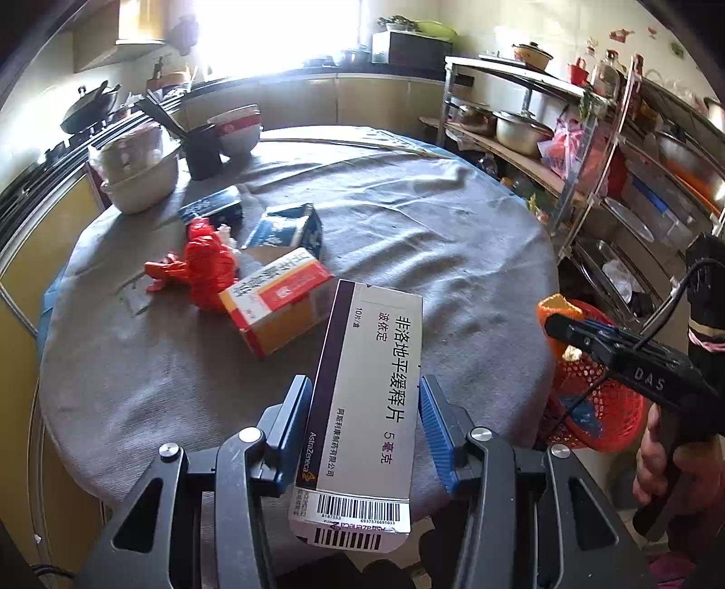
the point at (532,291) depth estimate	27.3 cm
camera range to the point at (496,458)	6.4 cm
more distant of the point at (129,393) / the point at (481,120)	the point at (481,120)
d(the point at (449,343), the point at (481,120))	98.6 cm
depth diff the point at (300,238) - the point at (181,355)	4.6 cm
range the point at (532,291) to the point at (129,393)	42.8 cm
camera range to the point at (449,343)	23.3 cm
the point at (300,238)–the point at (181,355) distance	15.8 cm
